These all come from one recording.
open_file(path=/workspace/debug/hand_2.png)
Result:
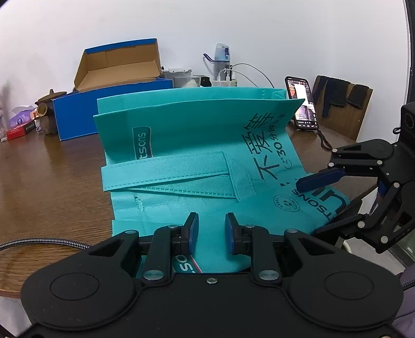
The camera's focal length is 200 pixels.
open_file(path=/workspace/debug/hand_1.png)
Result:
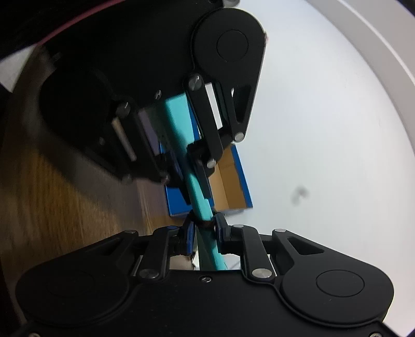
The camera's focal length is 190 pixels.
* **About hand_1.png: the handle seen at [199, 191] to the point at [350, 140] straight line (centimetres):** 111
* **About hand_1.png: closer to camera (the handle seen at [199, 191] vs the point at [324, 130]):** handle seen at [199, 191]
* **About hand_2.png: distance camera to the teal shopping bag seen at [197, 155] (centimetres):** 20
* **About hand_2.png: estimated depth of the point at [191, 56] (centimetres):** 77
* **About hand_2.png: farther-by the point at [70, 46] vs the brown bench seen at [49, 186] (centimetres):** 35
